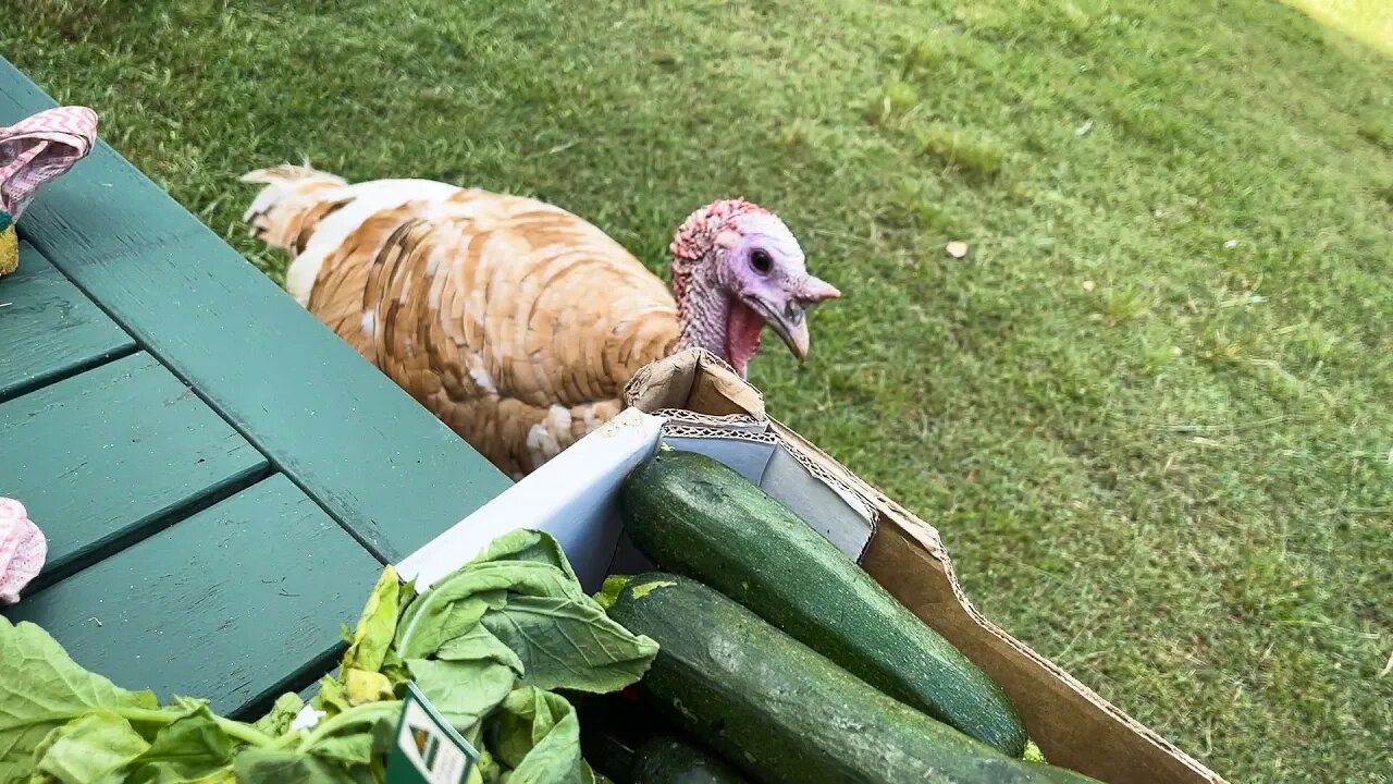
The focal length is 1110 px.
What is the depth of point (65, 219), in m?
0.844
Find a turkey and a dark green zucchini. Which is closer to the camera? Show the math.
Turkey: at (522, 298), depth ≈ 112.1 cm
Dark green zucchini: at (805, 589), depth ≈ 74.5 cm
Depths: 74.5 < 112.1
Answer: dark green zucchini
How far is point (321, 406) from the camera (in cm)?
77.3
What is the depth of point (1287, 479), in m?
1.566
